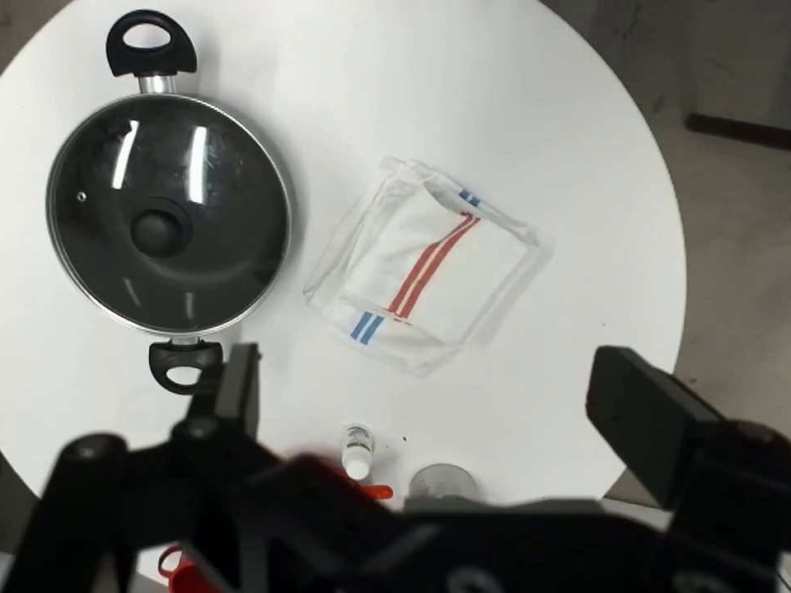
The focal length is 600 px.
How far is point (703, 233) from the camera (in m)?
1.419
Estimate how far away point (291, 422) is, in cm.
79.7
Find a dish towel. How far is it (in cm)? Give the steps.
Pixel: (429, 262)
Edge pixels: (374, 355), (471, 193)
Span in the image = √((471 - 374)² + (355 - 193)²) = 189 px
Actual span ≈ 22.1 cm
Distance from the camera = focal length · actual span / span in the image = 600 · 22.1 / 189 = 70.2 cm
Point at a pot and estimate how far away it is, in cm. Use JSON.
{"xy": [170, 211], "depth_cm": 55.3}
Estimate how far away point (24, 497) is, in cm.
122.1
